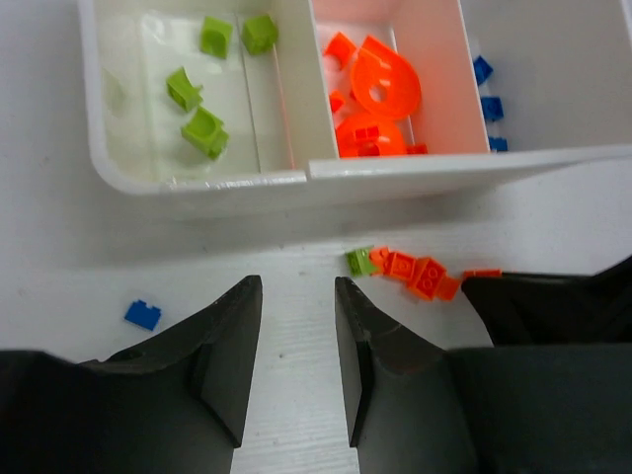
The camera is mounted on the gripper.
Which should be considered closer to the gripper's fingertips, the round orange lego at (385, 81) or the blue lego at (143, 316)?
blue lego
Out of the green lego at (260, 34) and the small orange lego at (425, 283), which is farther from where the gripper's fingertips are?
green lego
